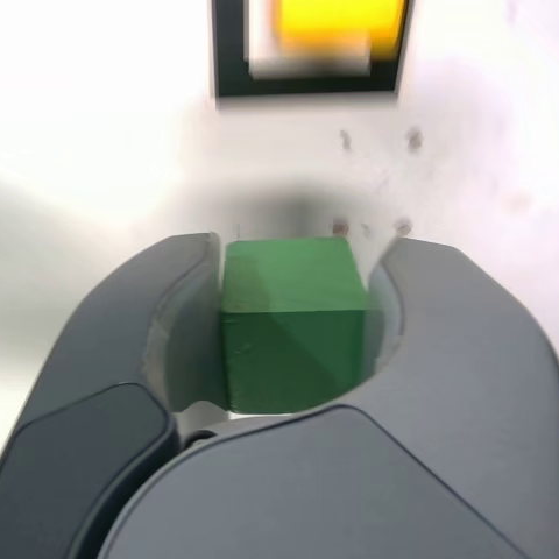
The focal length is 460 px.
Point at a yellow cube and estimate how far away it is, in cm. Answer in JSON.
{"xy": [312, 26], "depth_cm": 21.4}
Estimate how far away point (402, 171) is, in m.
0.265
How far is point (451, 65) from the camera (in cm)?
23.3
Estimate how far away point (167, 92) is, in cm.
24.2
